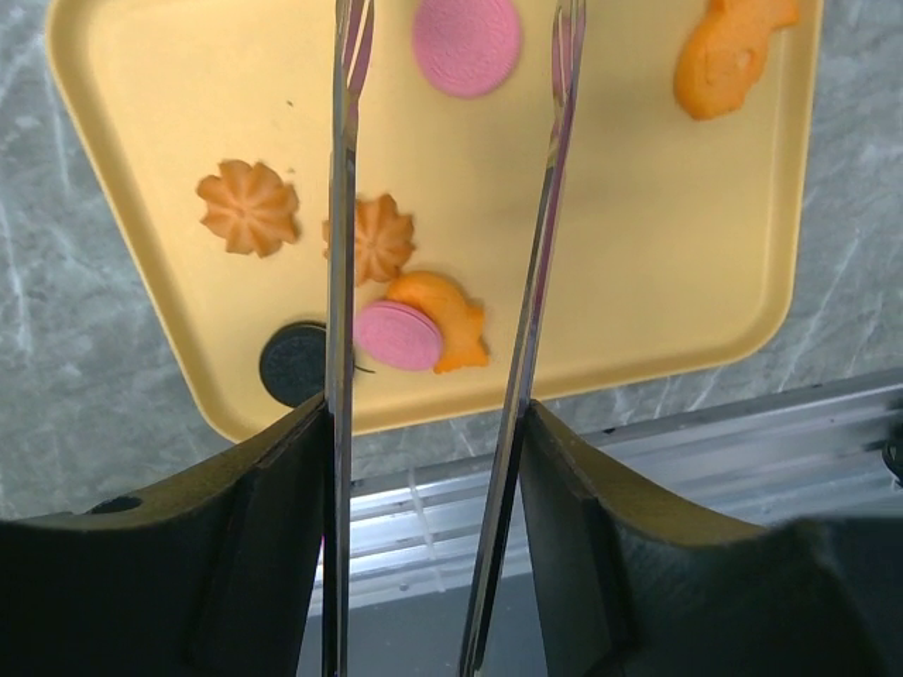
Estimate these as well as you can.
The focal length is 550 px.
Operator: The black round near <289, 363> would linger in the frame longest under a pan in which direction, left or right?
Robot: left
Operator: Which side should I shove the black round near <289, 363> from, left or right, so it slides out of the frame across the more distant side edge?
Robot: left
Operator: To keep a napkin apart from the yellow tray near <634, 254>, which side of the photo, left or right, should it be placed on?
Robot: left
